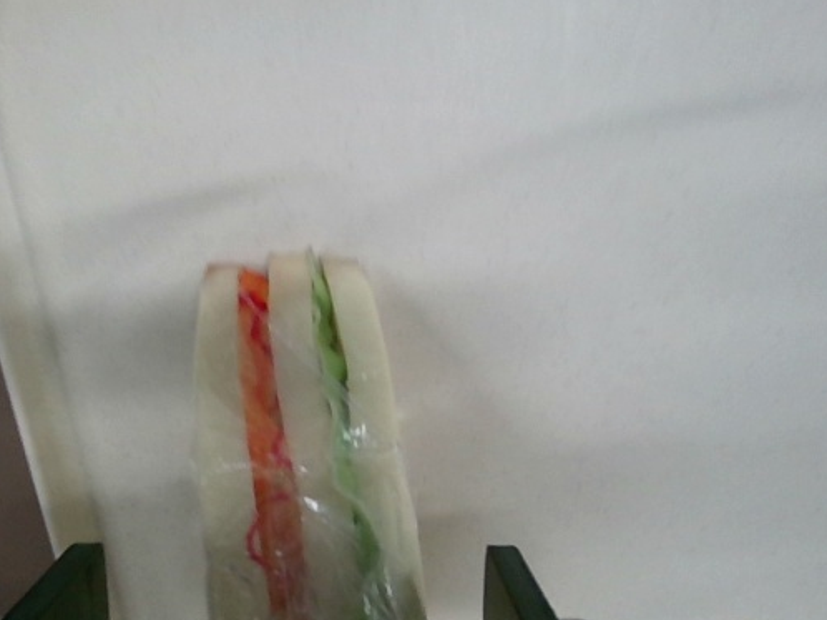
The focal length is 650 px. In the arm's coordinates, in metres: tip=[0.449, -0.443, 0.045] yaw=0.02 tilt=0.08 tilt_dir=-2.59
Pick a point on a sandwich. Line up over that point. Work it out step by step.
Sandwich: pixel (301, 471)
Going straight down, the gripper lands at: (300, 554)
Offset right in the image ≈ 0.003 m
Offset up in the image ≈ 0.027 m
Image right, in the arm's axes = (cos(yaw), sin(yaw)) = (cos(0.02), sin(0.02)) = (1.000, 0.020)
Image up, in the arm's axes = (-sin(yaw), cos(yaw)) = (-0.020, 1.000)
Move = offset right · image right + offset up · image up = 0.003 · (1.000, 0.020) + 0.027 · (-0.020, 1.000) = (0.002, 0.027) m
Target = tip + move = (0.449, -0.443) + (0.002, 0.027) = (0.451, -0.416) m
Distance to move = √(0.002² + 0.027²) = 0.027 m
Already lined up (within 0.02 m)? 0.027 ≥ 0.02, so no
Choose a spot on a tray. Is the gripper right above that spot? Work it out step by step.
Tray: pixel (610, 241)
Going straight down, the gripper lands at: (300, 554)
Offset right in the image ≈ 0.086 m
Offset up in the image ≈ 0.075 m
Image right, in the arm's axes = (cos(yaw), sin(yaw)) = (cos(0.02), sin(0.02)) = (1.000, 0.020)
Image up, in the arm's axes = (-sin(yaw), cos(yaw)) = (-0.020, 1.000)
Move = offset right · image right + offset up · image up = 0.086 · (1.000, 0.020) + 0.075 · (-0.020, 1.000) = (0.084, 0.077) m
Target = tip + move = (0.449, -0.443) + (0.084, 0.077) = (0.533, -0.366) m
Distance to move = √(0.084² + 0.077²) = 0.114 m
Lined up (within 0.02 m)? 0.114 ≥ 0.02, so no
